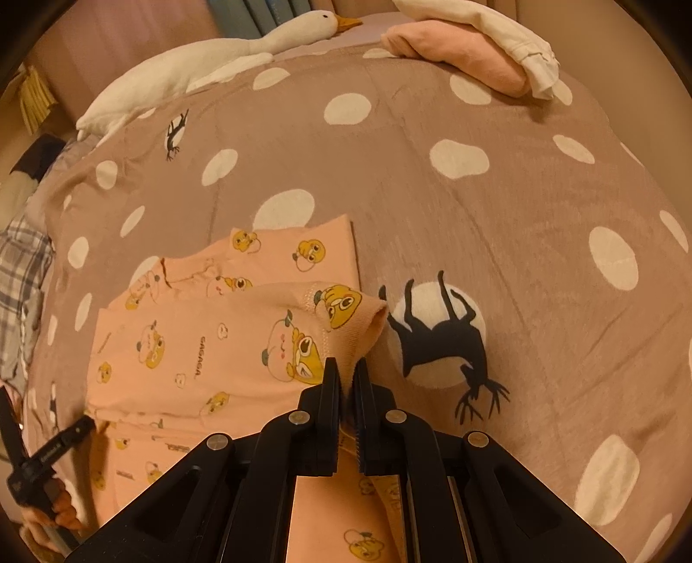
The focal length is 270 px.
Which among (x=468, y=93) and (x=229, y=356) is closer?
(x=229, y=356)

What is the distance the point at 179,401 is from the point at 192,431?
2.8 cm

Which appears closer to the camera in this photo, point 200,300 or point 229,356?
point 229,356

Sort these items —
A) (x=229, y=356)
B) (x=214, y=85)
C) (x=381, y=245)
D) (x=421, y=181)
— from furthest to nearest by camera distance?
(x=214, y=85), (x=421, y=181), (x=381, y=245), (x=229, y=356)

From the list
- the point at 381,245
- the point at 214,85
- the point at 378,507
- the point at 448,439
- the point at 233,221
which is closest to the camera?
the point at 448,439

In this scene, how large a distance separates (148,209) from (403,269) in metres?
0.42

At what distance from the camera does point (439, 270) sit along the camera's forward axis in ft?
0.61

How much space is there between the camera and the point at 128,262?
297 millimetres

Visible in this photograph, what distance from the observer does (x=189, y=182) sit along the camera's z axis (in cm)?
33.5

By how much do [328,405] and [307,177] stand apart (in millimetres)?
250

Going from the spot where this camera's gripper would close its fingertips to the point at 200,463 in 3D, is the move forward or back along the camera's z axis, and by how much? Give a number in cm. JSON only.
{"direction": "back", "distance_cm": 7.4}

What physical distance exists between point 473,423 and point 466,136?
0.970 feet

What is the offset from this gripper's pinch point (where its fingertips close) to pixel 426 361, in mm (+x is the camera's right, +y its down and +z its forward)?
(50, 4, 30)

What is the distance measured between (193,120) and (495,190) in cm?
48.6

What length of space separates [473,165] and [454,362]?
20.1cm

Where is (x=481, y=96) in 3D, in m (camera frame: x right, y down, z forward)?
(0.202, -0.299, 0.275)

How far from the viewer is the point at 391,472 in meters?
0.07

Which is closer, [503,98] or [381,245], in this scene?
[381,245]

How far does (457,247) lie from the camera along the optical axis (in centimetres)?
19.1

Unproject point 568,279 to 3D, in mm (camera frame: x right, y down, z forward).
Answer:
(176, -14, 157)

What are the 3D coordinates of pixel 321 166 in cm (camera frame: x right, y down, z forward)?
(-2.7, -14.7, 27.2)

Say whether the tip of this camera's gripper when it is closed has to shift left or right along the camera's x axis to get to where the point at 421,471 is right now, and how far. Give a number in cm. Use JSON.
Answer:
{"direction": "right", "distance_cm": 1.8}

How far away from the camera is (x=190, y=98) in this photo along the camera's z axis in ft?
1.17

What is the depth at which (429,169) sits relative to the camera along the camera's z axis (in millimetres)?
236

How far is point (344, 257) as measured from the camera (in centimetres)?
19.5

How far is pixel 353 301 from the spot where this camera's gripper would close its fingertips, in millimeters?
35

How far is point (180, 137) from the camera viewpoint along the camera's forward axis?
352mm
